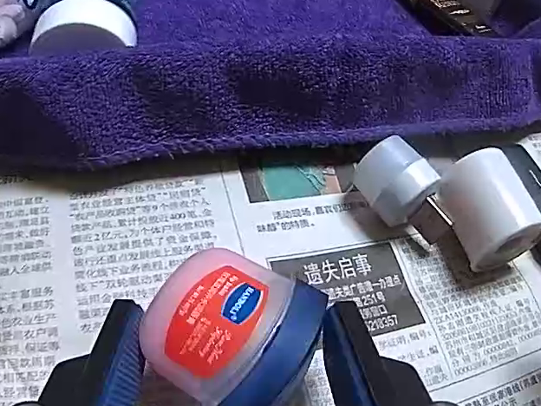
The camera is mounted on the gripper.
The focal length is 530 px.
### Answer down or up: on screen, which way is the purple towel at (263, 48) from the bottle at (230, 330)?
Up

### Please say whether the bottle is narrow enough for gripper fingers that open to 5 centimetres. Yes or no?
Yes

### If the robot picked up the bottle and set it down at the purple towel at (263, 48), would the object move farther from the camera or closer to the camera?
Farther

